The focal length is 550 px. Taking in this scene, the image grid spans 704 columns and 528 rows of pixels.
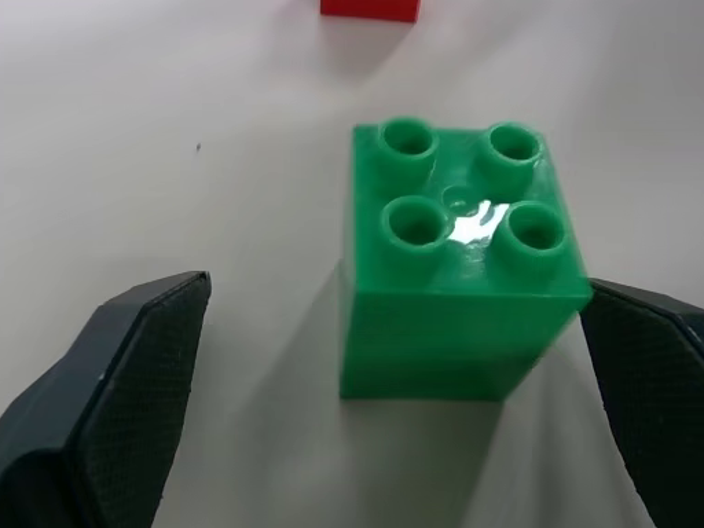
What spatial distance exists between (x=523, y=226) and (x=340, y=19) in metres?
0.127

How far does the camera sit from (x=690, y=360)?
0.068 m

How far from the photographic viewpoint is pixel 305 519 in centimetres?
9.2

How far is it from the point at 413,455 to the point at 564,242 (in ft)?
0.159

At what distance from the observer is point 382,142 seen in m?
0.081

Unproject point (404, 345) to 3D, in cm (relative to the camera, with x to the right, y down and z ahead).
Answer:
(0.9, 1.3, 8.8)

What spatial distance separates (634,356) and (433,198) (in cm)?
3.9

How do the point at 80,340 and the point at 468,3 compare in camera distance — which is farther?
the point at 468,3

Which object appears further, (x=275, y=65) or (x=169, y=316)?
(x=275, y=65)

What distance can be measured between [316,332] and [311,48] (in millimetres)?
99

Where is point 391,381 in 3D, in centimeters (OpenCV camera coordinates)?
(0.7, 2.1, 9.8)

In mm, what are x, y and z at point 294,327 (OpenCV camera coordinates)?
(-12, 13, 111)

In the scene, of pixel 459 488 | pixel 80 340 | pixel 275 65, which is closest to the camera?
pixel 80 340

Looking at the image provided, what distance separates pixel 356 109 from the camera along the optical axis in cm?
15.3

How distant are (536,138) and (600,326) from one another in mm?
34

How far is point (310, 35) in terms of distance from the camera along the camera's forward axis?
0.563 feet

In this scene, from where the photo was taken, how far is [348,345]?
0.288ft

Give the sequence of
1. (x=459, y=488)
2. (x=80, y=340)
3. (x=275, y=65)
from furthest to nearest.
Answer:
(x=275, y=65) → (x=459, y=488) → (x=80, y=340)

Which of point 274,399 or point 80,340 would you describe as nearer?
point 80,340

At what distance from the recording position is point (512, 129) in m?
0.085

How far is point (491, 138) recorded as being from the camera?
0.084 metres

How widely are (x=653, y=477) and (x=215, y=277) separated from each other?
8.8cm

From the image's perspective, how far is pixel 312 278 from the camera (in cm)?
11.8
